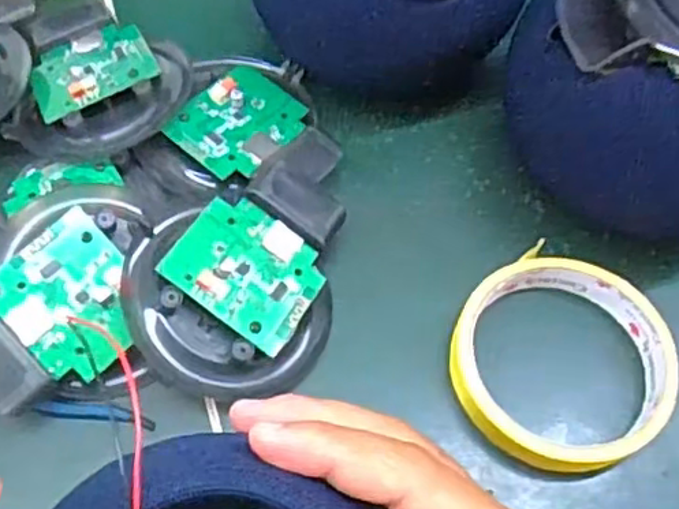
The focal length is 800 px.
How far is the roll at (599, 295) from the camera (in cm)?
33.3
